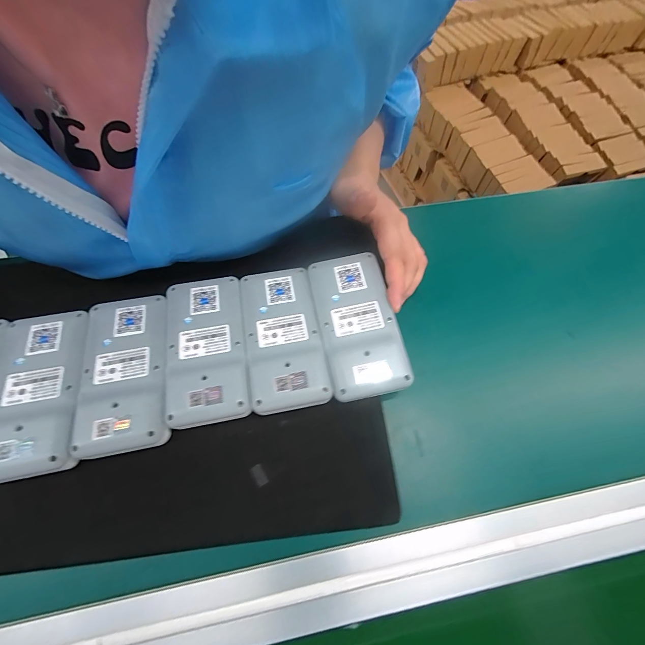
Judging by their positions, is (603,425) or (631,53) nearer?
(603,425)

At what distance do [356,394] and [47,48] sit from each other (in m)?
0.258

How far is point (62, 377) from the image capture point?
0.235 m

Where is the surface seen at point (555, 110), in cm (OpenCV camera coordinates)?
(66.1, -60.1, 88.9)

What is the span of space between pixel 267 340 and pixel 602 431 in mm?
436

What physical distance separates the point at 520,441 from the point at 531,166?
0.726 meters

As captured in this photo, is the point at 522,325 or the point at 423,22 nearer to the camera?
the point at 423,22

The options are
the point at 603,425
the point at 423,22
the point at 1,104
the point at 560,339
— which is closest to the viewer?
the point at 1,104

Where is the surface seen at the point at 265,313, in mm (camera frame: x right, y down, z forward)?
(-49, -8, 266)

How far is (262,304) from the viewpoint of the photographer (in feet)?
0.881

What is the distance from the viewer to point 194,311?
26.3 cm

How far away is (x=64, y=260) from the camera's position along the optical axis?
25.2 centimetres

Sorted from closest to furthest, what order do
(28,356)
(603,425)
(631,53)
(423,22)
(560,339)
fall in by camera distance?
(423,22), (28,356), (603,425), (560,339), (631,53)

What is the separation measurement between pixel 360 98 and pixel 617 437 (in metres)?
0.469

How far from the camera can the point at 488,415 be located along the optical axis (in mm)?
504

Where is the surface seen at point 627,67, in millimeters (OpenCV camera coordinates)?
(939, -784, 964)

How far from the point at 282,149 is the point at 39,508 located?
296 mm

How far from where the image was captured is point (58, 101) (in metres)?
0.164

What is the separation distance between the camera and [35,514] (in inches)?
8.47

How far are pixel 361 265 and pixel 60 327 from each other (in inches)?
9.90

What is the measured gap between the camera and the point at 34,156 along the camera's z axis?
0.540 ft

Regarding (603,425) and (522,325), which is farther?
(522,325)

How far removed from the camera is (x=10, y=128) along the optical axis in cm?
15.5
